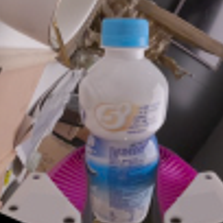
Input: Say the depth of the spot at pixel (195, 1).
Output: 1.96 m
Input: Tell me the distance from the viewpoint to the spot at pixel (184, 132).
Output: 2.79 m
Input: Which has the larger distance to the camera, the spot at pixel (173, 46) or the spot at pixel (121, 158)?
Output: the spot at pixel (173, 46)
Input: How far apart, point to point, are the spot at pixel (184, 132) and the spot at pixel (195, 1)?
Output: 1.91 m
